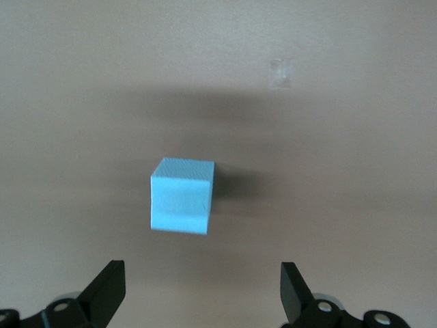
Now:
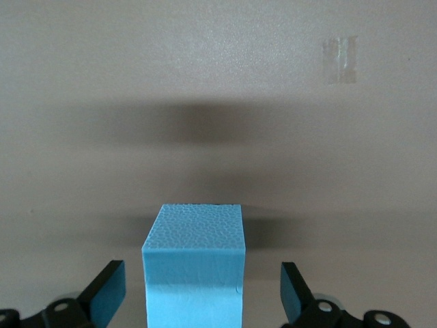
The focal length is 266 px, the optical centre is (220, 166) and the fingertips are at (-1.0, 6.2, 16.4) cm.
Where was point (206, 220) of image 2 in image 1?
[190, 167]
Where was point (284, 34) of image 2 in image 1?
[245, 54]
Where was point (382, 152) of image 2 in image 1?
[309, 133]
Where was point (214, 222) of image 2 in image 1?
[194, 168]
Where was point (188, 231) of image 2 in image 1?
[178, 171]
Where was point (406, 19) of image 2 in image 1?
[323, 50]
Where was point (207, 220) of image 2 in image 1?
[191, 167]
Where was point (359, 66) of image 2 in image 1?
[293, 77]
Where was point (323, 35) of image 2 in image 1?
[270, 57]
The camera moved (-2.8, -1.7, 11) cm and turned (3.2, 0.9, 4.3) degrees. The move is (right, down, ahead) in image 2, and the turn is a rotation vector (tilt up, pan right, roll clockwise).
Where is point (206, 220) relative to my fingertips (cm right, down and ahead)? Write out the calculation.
In image 1: (190, 167)
Lens distortion: small
Without the rotation = (190, 167) rotated by (-3.2, -0.9, -4.3) degrees = (186, 184)
Shift in y = 184 - 220 = -36 px
Pixels from centre = 184 - 166 = 18 px
Depth = (focal length * move down - pixels from centre * move ahead) / shift = (266 * (-1.7) - 18 * 11) / (-36) = (-452.2 - 198) / (-36) = -650.2 / (-36) = 18.1 cm
Right of the camera = (x - centre x) * depth / focal length = (206 - 220) * 18.1 / 266 = -1.0 cm
Down from the camera = (y - centre y) * depth / focal length = (220 - 166) * 18.1 / 266 = 3.7 cm
Offset = (right, down, depth) - fingertips = (-1.0, 3.7, 18.1) - (-1.0, 6.2, 16.4) = (0.0, -2.5, 1.7) cm
Between the fingers? no
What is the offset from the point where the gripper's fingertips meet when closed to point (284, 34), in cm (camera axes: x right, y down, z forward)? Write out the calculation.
In image 1: (245, 54)
Lens distortion: small
Without the rotation = (245, 54) rotated by (-3.2, -0.9, -4.3) degrees = (233, 70)
Shift in x = 233 - 284 = -51 px
Pixels from centre = 233 - 220 = 13 px
Depth = (focal length * move right - pixels from centre * move ahead) / shift = (266 * (-2.8) - 13 * 11) / (-51) = (-744.8 - 143) / (-51) = -887.8 / (-51) = 17.4 cm
Right of the camera ≈ 4.2 cm
Down from the camera ≈ -8.8 cm
Offset = (right, down, depth) - fingertips = (4.2, -8.8, 17.4) - (-1.0, 6.2, 16.4) = (5.2, -15.0, 1.0) cm
Between the fingers? no
